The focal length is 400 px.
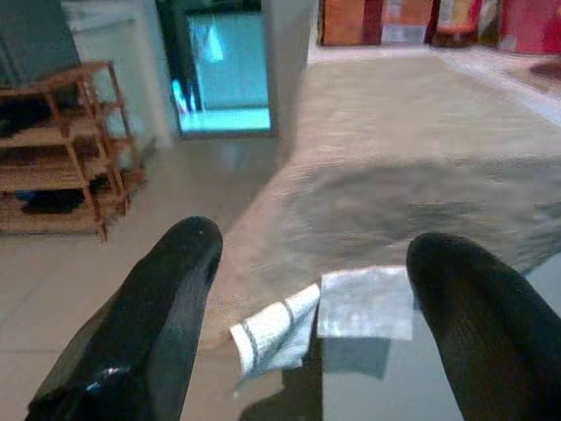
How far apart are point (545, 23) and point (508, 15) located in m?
0.047

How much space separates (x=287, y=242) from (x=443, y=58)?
14.79 inches

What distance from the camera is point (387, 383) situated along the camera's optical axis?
15.57 inches

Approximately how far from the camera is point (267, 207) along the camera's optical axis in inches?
10.09

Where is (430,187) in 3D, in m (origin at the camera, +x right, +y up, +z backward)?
(0.096, 0.015, -0.252)

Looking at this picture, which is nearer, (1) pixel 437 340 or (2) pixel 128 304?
(2) pixel 128 304

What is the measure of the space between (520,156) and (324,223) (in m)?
0.127

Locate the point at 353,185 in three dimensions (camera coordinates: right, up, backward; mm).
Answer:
(47, 16, -254)

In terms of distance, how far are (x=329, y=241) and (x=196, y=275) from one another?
0.196 meters

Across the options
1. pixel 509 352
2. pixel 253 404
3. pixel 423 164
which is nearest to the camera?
pixel 509 352

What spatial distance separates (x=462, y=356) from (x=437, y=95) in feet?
1.077

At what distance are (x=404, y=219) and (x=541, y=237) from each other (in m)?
0.097

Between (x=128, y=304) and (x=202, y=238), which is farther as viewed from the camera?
(x=202, y=238)

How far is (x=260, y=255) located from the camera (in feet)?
0.850

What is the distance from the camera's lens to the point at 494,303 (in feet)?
0.225

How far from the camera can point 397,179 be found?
0.251 metres

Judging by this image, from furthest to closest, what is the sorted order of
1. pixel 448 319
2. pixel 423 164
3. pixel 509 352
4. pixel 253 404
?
pixel 253 404, pixel 423 164, pixel 448 319, pixel 509 352

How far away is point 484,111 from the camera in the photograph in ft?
1.017

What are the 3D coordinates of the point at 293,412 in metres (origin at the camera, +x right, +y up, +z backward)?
(0.031, -0.455, -0.890)

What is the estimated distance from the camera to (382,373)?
15.31 inches

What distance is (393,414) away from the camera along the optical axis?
41.9cm

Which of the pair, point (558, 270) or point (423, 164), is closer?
point (423, 164)

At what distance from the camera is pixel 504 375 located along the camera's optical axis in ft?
0.211
